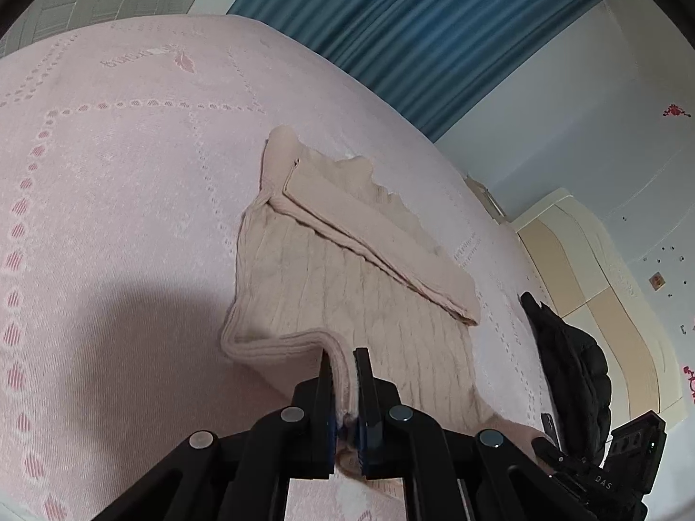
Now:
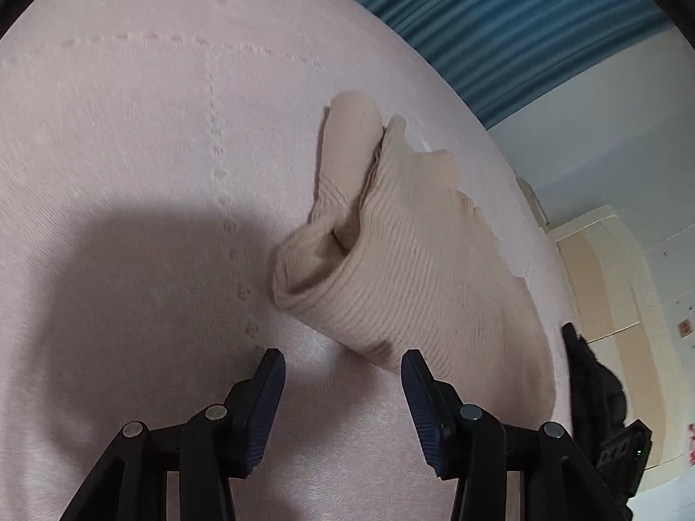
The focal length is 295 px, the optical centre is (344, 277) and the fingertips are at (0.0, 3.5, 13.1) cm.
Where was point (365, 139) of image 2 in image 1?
[288, 156]
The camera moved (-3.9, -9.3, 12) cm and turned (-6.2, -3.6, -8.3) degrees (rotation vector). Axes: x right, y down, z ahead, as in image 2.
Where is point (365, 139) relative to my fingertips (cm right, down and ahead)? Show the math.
In image 1: (288, 156)
Lens distortion: too large to triangulate
Estimated depth ≈ 21.8 cm
Right of the camera ≈ 1.6 cm
Down from the camera ≈ -11.2 cm
Offset = (right, down, depth) − fingertips = (1.6, -11.2, 21.8) − (0.0, 3.5, 13.1) = (1.6, -14.7, 8.7) cm
Between the fingers? no
